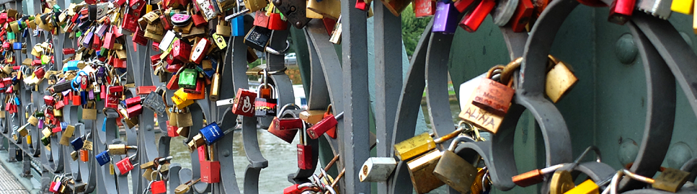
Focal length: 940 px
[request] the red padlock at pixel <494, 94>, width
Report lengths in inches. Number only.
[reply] 1.5
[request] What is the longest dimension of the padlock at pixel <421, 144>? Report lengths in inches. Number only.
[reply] 2.9
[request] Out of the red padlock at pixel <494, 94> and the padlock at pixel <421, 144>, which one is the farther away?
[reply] padlock
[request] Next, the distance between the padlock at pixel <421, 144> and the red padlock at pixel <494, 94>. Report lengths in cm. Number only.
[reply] 16.7
